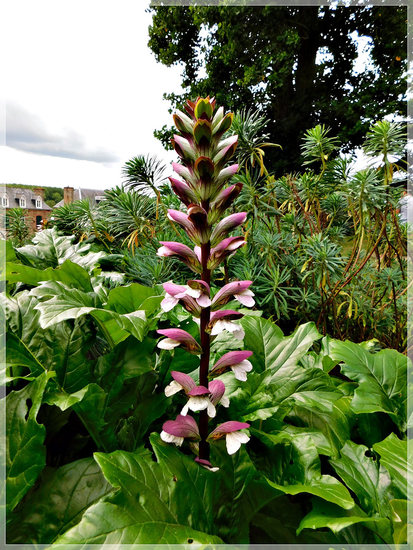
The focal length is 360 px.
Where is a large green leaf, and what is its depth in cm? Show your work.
Location: (24, 440)
Opposite edges: (11, 511), (37, 376)
Apparent size = √((37 − 11)² + (511 − 376)²) = 137 px
Actual size ≈ 18.9 cm
Depth = focal length × actual size / apparent size = 360 × 18.9 / 137 = 49.7 cm
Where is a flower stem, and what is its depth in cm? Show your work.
Location: (204, 355)
Opposite edges: (204, 459), (206, 243)
Apparent size = √((206 − 204)² + (459 − 243)²) = 216 px
Actual size ≈ 30.1 cm
Depth = focal length × actual size / apparent size = 360 × 30.1 / 216 = 50.2 cm
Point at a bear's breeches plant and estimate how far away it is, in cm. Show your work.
Location: (204, 261)
Opposite edges: (204, 99), (206, 467)
Apparent size = √((206 − 204)² + (467 − 99)²) = 368 px
Actual size ≈ 51.4 cm
Depth = focal length × actual size / apparent size = 360 × 51.4 / 368 = 50.3 cm
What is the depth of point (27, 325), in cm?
63.6
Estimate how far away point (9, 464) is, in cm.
49.4
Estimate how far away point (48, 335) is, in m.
0.63
